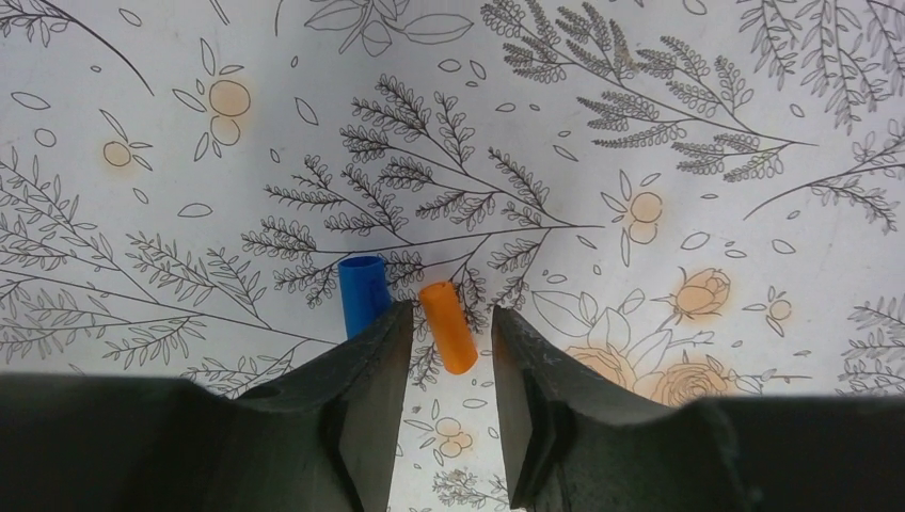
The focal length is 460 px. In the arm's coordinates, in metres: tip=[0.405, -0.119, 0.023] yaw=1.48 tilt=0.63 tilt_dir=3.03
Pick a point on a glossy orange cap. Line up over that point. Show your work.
Glossy orange cap: at (438, 298)
Spot straight below the gripper: (447, 313)
Offset right in the picture ≈ -0.003 m
Offset up in the picture ≈ 0.005 m
Picture right, in the arm's axes = (cos(yaw), sin(yaw)) = (cos(1.48), sin(1.48)) = (0.091, 0.996)
Picture up, in the arm's axes = (-sin(yaw), cos(yaw)) = (-0.996, 0.091)
Move = offset right × picture right + offset up × picture up = -0.003 × (0.091, 0.996) + 0.005 × (-0.996, 0.091) = (-0.005, -0.003) m
Target = tip + move = (0.405, -0.119) + (-0.005, -0.003) = (0.400, -0.122) m
Distance to move = √((-0.005)² + (-0.003)²) = 0.006 m
Already lined up (within 0.02 m)? 0.006 < 0.02, so yes
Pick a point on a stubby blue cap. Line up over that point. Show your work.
Stubby blue cap: at (363, 282)
Spot straight below the gripper: (447, 313)
Offset right in the picture ≈ -0.027 m
Offset up in the picture ≈ 0.013 m
Picture right, in the arm's axes = (cos(yaw), sin(yaw)) = (cos(1.48), sin(1.48)) = (0.091, 0.996)
Picture up, in the arm's axes = (-sin(yaw), cos(yaw)) = (-0.996, 0.091)
Move = offset right × picture right + offset up × picture up = -0.027 × (0.091, 0.996) + 0.013 × (-0.996, 0.091) = (-0.015, -0.026) m
Target = tip + move = (0.405, -0.119) + (-0.015, -0.026) = (0.390, -0.145) m
Distance to move = √((-0.015)² + (-0.026)²) = 0.030 m
Already lined up (within 0.02 m)? 0.030 ≥ 0.02, so no
